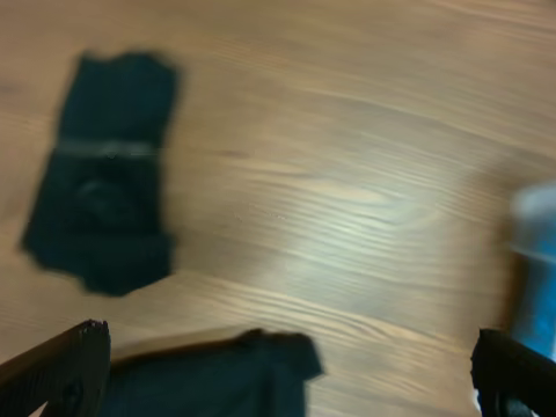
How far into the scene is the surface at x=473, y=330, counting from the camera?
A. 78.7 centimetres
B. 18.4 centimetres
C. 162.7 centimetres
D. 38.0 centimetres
D
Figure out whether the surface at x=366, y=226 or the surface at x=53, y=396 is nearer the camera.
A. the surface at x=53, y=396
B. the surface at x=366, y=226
A
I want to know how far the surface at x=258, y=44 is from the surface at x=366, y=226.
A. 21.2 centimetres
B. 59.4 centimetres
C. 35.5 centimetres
A
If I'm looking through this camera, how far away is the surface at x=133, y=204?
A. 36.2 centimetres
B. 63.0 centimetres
A
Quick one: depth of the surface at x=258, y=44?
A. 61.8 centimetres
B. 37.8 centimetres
B
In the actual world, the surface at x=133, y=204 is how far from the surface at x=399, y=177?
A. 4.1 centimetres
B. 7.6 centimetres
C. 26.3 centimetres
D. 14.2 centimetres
C
